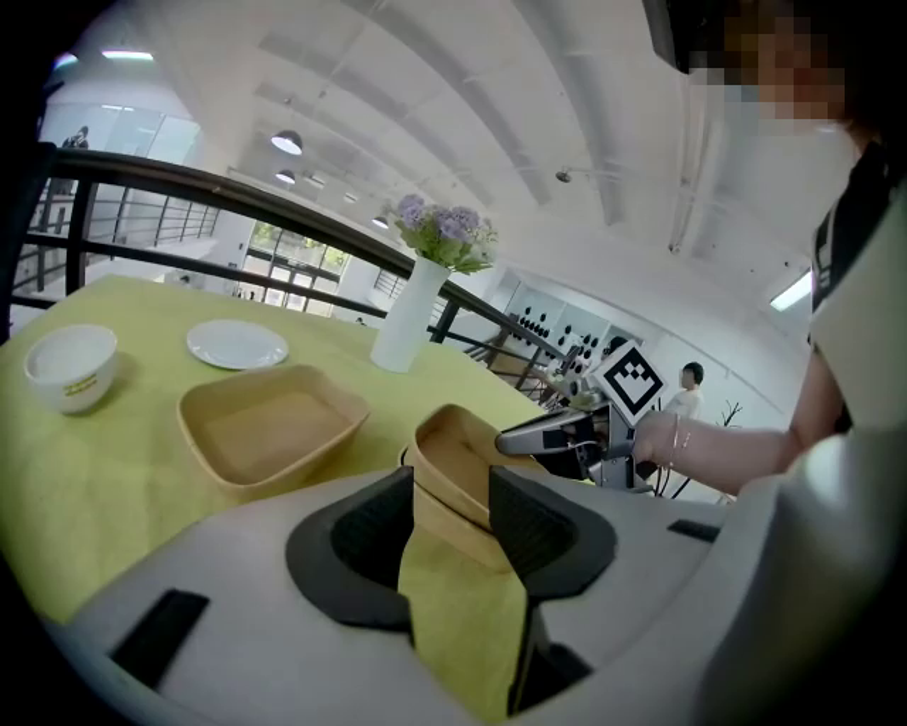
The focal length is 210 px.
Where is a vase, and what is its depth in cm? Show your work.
Pixel: (401, 336)
Opposite edges: (391, 306), (426, 324)
Apparent size = sqrt((426 - 391)^2 + (324 - 306)^2) = 39 px
Physical size ≈ 8.1 cm
Distance from the camera = focal length * physical size / apparent size = 210 * 8.1 / 39 = 43.6 cm
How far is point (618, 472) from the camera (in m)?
0.182
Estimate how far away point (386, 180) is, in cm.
411.9
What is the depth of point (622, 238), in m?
2.821
